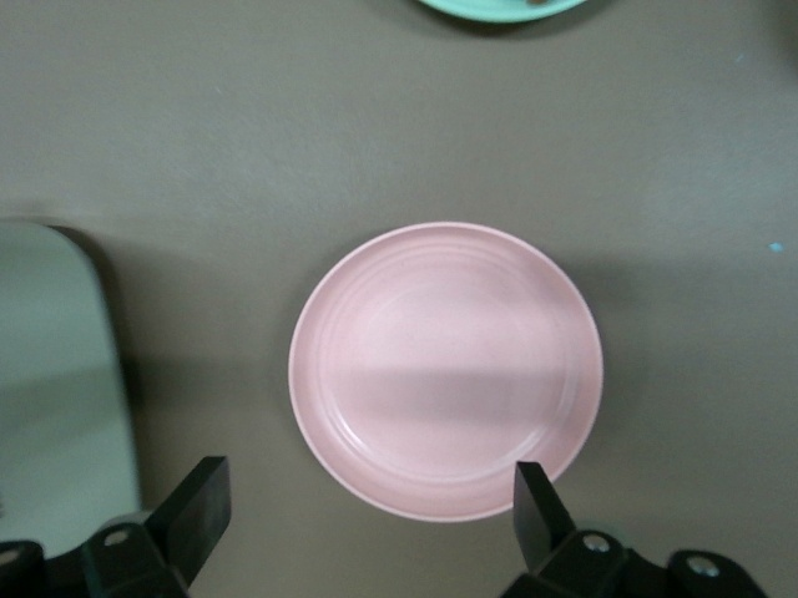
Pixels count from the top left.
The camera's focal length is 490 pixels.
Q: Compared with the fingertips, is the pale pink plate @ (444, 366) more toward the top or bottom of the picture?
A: The pale pink plate @ (444, 366) is nearer the top of the picture than the fingertips.
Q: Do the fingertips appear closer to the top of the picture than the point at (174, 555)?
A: Yes.
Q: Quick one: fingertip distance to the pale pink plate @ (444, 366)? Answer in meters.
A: 0.170 meters away.
